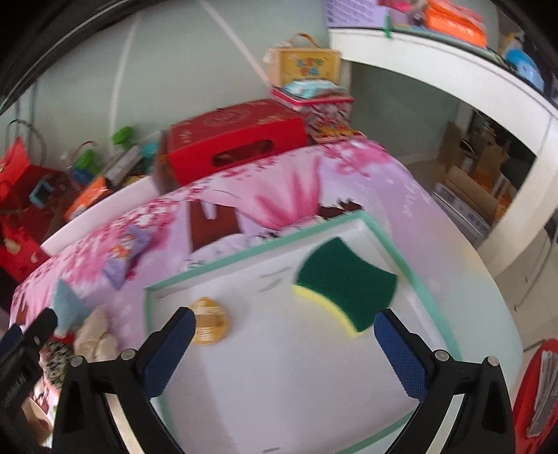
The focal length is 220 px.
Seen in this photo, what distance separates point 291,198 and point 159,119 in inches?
21.74

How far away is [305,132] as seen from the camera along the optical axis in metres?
0.489

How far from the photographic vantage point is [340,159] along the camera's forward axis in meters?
0.389

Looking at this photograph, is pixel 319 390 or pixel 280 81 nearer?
pixel 319 390

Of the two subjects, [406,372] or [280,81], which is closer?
[406,372]

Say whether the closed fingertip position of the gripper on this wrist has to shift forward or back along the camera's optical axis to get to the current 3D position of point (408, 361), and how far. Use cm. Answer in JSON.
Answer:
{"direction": "back", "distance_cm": 6.2}

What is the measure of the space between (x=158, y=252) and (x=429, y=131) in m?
1.547

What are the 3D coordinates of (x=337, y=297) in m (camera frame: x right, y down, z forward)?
(0.053, 0.049, 0.199)

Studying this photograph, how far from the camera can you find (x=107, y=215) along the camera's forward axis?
0.357 m

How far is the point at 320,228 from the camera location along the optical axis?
25.9cm

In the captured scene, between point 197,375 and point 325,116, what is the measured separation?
0.660 metres

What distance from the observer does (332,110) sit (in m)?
0.527

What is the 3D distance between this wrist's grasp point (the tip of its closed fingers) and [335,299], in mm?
86

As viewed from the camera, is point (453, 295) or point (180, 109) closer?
point (453, 295)

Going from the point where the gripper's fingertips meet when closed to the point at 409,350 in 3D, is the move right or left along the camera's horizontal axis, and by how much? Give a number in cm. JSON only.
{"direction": "right", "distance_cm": 5.0}

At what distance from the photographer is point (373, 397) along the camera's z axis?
0.525 feet

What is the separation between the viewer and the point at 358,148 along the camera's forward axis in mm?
410

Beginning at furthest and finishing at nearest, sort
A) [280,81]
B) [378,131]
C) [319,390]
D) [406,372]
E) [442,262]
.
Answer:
[378,131] → [280,81] → [442,262] → [319,390] → [406,372]

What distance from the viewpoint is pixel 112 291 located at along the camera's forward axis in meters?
0.252

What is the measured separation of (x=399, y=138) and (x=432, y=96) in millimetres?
390

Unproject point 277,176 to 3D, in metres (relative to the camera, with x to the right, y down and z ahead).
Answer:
(-0.010, -0.124, 0.367)

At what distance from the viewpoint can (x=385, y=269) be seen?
0.241m

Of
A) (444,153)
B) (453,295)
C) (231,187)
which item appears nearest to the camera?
(453,295)

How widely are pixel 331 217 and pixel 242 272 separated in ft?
0.485

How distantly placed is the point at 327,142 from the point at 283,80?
242 millimetres

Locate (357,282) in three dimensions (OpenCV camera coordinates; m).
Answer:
(0.075, 0.036, 0.205)

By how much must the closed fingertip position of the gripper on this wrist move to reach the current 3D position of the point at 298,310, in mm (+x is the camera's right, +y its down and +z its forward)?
(16, 32, 95)
